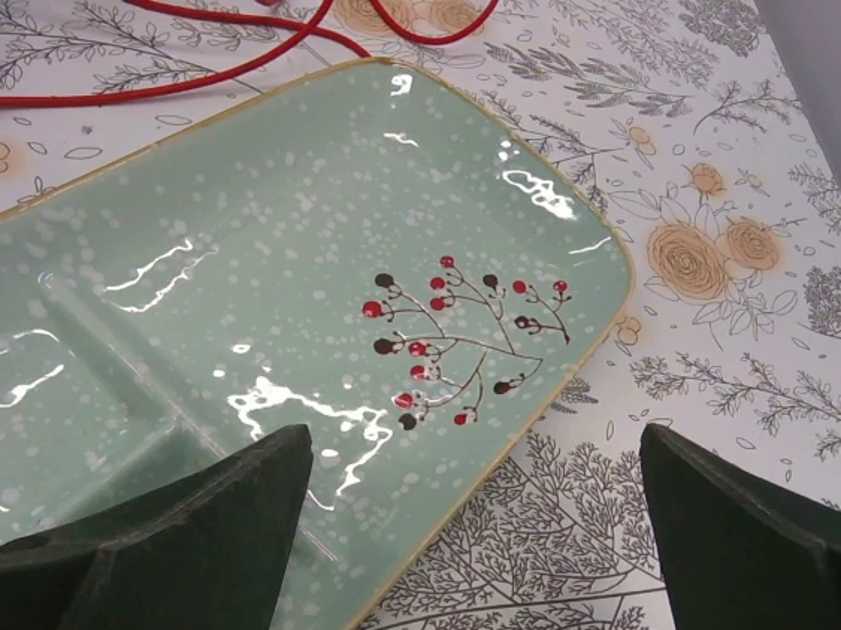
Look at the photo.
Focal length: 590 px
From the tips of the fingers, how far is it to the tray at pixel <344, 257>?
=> Around 8.2 cm, I'd say.
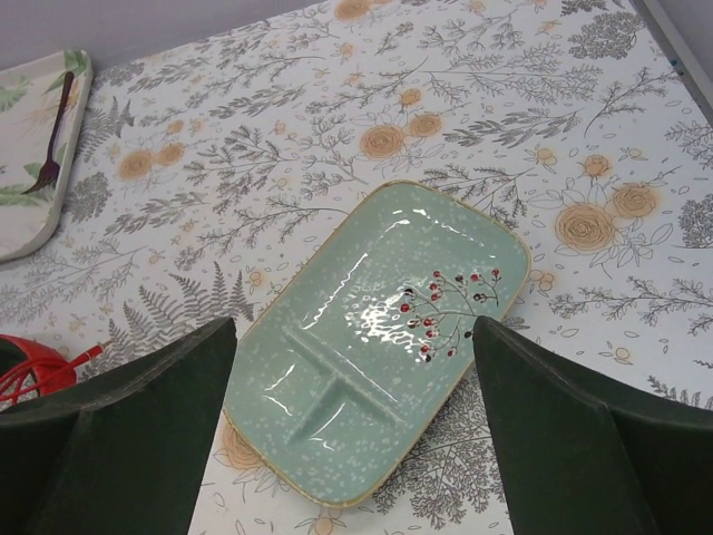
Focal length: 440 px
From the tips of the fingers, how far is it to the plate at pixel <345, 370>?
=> Around 15.4 cm, I'd say.
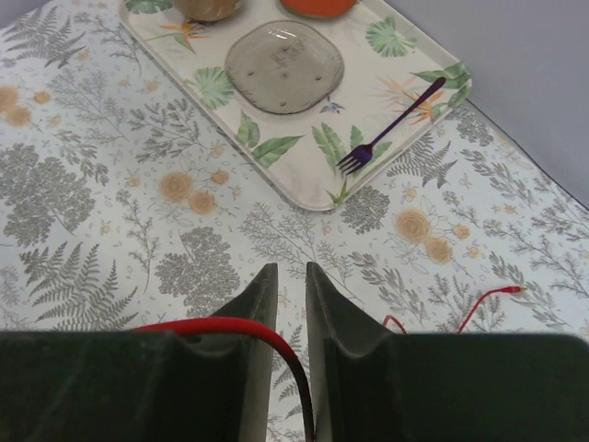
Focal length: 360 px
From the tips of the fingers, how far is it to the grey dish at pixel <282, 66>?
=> Around 41.3 cm, I'd say.
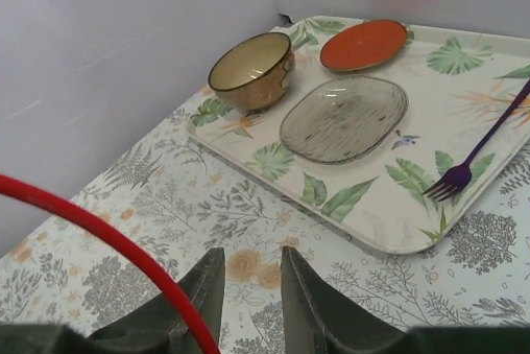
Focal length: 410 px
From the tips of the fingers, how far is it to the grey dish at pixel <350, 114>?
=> Around 40.3 cm, I'd say.
